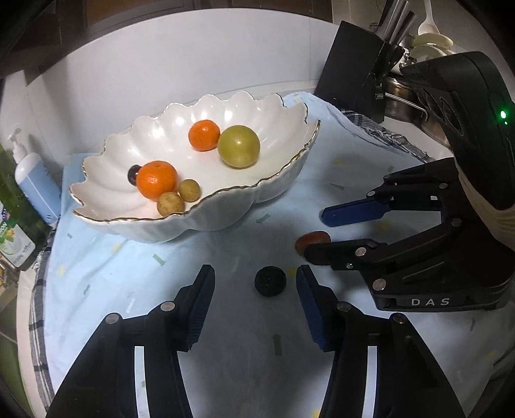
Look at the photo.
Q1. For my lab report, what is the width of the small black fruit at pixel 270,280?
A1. Just about 22 millimetres.

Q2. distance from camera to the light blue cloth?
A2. About 115 millimetres from the camera.

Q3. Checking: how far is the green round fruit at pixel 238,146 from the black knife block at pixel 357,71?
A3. About 321 millimetres, straight-line.

